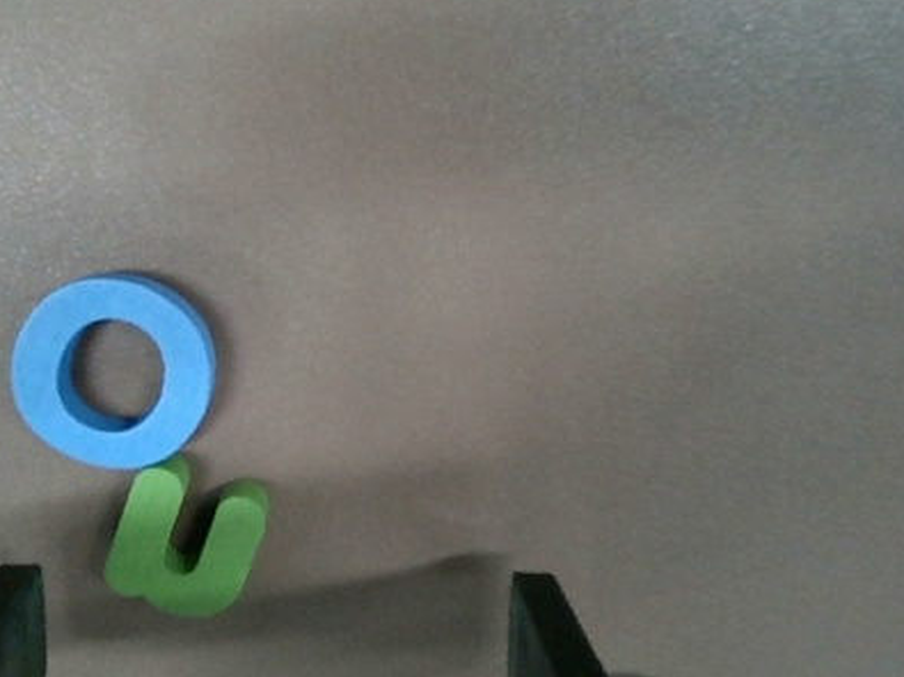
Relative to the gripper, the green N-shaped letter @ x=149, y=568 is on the left.
